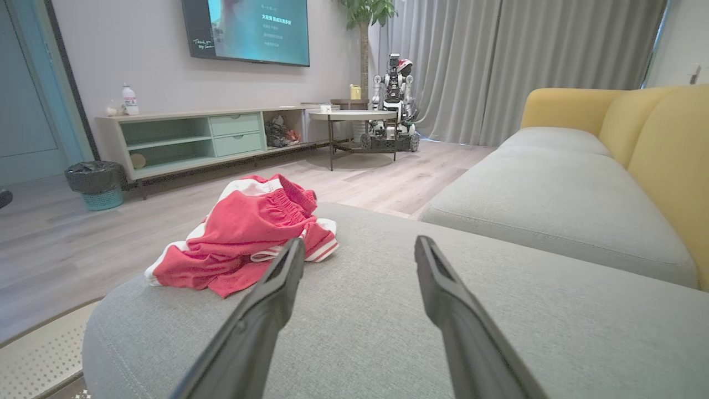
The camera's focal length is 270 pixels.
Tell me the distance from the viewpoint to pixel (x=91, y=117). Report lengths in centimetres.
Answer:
168.0 centimetres.
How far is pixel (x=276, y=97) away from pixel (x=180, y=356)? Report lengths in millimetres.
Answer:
2799 millimetres.
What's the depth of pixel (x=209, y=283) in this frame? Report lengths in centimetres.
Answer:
36.2 centimetres.
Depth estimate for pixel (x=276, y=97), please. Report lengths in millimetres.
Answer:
2745 millimetres.
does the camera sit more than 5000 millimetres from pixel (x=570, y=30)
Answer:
Nope.
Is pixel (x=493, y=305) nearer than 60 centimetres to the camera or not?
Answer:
Yep.
